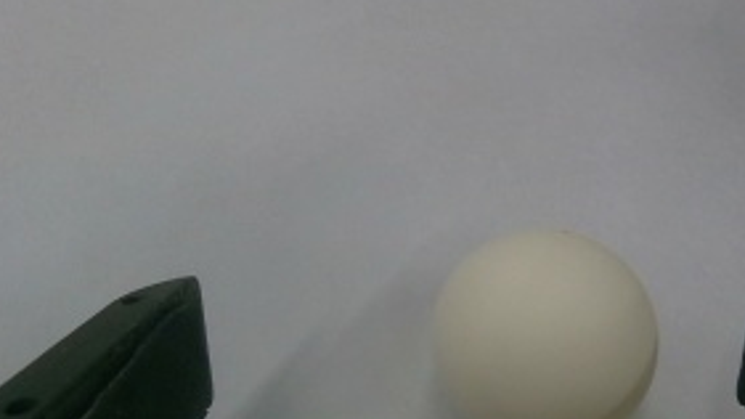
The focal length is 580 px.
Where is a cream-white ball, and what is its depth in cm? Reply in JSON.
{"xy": [547, 327], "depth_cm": 9.0}
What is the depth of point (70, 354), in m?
0.07
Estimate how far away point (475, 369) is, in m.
0.10
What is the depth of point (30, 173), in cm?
14.3
